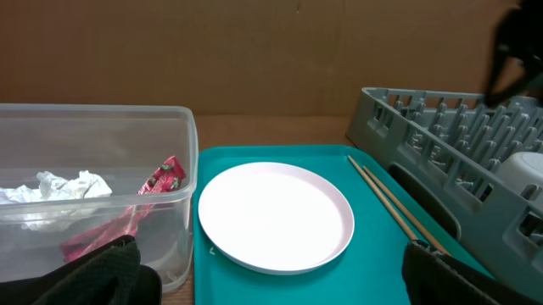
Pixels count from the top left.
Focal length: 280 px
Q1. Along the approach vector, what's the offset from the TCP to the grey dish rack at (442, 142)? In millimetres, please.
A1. Roughly 266 millimetres ahead of the tips.

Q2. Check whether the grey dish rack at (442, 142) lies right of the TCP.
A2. yes

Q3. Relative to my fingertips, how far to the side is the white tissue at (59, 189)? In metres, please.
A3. Estimate: 0.225 metres to the left.

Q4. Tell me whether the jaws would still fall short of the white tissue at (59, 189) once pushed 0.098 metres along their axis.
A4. yes

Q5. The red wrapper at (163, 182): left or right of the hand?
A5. Looks like left.

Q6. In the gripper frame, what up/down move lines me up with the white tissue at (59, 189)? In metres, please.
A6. Go 0.089 metres down.

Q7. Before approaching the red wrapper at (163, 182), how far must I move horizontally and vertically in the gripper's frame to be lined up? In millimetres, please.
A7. You'd move 115 millimetres to the left and 84 millimetres down.

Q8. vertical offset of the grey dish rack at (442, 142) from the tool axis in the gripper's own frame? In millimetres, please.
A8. Go 76 millimetres down.

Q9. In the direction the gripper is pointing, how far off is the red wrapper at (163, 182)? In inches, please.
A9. Roughly 7.0 inches ahead of the tips.

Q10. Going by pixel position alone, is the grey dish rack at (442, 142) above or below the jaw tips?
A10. In the image, the grey dish rack at (442, 142) is above the jaw tips.

